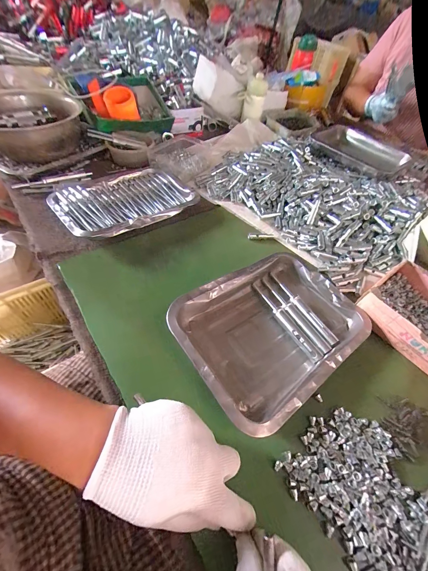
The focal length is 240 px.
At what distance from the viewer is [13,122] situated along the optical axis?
1.592ft

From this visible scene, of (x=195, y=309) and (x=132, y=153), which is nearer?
(x=195, y=309)

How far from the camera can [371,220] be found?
0.500m

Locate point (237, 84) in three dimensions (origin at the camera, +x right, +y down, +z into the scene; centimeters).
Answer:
(7.1, -62.0, 73.9)

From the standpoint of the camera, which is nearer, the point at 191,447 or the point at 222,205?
the point at 191,447

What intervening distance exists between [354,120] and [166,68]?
0.796 metres

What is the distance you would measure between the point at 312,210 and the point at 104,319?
0.439 m

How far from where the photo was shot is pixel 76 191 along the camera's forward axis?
1.523ft

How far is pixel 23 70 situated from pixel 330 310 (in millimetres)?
960

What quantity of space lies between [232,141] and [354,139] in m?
0.379

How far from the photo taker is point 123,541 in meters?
0.293

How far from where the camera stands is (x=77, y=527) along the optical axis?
0.892 ft

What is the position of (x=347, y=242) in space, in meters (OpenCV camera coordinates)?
(0.257, -0.082, 0.465)

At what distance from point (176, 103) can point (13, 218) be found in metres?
1.031

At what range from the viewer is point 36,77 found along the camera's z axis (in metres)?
0.614

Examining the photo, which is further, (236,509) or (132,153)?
(132,153)

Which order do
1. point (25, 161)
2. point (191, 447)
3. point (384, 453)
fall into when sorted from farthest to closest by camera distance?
1. point (25, 161)
2. point (384, 453)
3. point (191, 447)

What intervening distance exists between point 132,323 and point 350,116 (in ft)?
4.119

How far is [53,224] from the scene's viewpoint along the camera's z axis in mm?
440

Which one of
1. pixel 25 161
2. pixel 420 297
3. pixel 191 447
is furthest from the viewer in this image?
pixel 25 161

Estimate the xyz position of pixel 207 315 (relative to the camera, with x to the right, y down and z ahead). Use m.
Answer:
(-0.009, 0.043, 0.346)

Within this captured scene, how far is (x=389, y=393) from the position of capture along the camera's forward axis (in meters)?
0.309

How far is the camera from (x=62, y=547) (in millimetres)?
251
